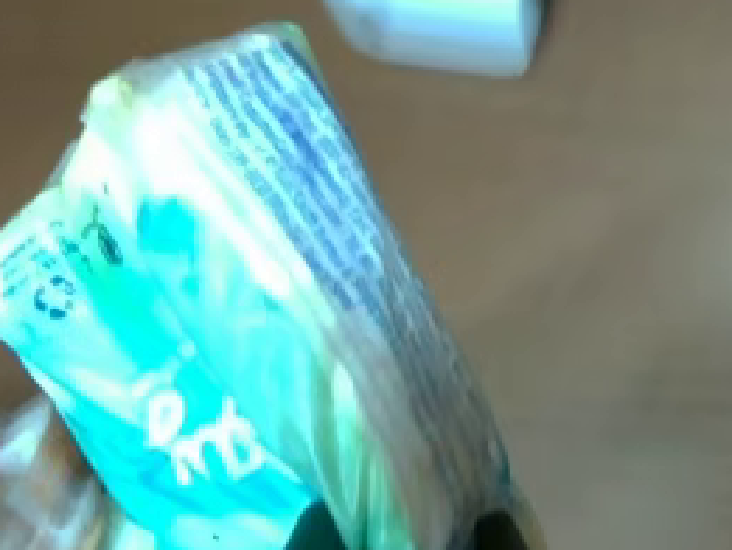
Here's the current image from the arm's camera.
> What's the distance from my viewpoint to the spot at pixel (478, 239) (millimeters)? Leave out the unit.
394
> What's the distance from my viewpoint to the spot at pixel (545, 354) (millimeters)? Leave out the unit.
374
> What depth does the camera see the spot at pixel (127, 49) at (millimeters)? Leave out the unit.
488
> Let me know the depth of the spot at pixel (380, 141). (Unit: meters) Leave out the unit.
0.420
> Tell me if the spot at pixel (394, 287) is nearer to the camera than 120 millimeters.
yes
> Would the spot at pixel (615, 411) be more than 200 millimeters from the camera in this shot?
yes
